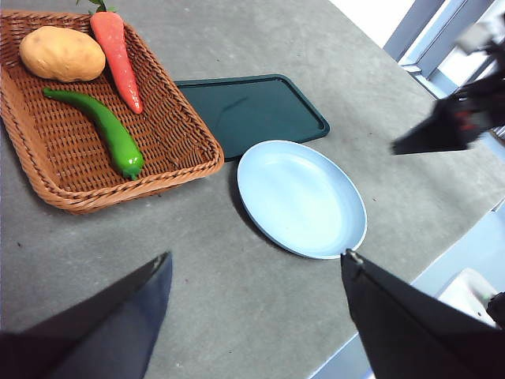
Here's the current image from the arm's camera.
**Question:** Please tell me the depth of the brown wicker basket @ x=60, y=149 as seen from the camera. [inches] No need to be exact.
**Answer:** Approximately 16 in.

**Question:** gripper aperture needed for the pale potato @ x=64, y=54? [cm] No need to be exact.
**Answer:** Approximately 6 cm.

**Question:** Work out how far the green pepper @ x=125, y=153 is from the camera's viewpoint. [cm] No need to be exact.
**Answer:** Approximately 39 cm.

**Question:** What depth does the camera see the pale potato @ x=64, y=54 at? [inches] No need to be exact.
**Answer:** Approximately 16 in.

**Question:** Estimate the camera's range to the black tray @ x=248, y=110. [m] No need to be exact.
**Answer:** Approximately 0.60 m.

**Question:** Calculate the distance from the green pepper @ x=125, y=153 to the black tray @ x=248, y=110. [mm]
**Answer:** Approximately 262 mm.

